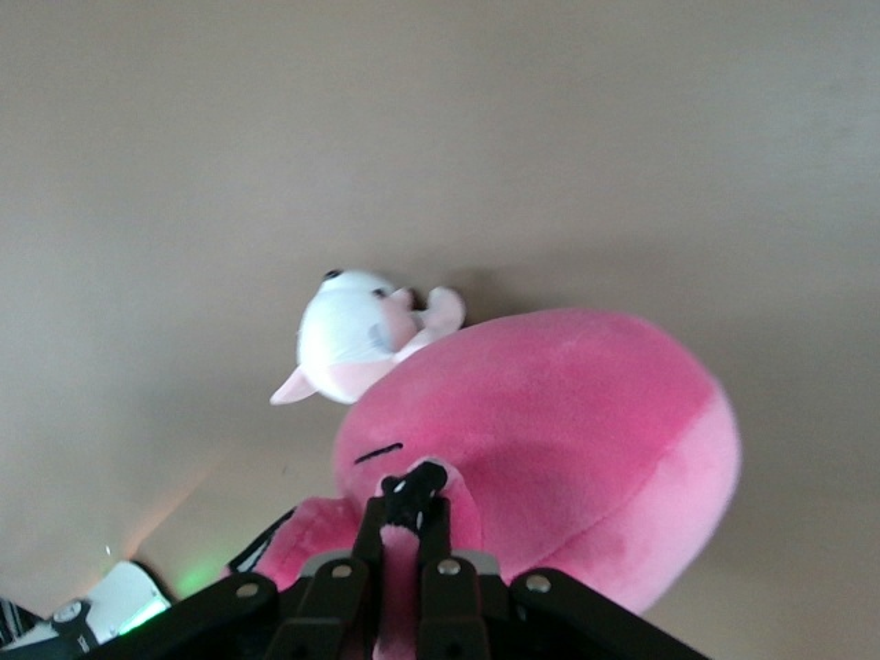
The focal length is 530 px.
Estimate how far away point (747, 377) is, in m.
0.45
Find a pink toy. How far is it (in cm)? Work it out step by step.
Location: (582, 433)
Opposite edges: (336, 442), (738, 469)
Span in the image = √((738 − 336)² + (469 − 442)²) = 403 px
Actual span ≈ 15.8 cm
Depth = focal length × actual span / span in the image = 530 × 15.8 / 403 = 20.8 cm
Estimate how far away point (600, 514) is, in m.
0.18
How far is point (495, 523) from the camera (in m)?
0.17
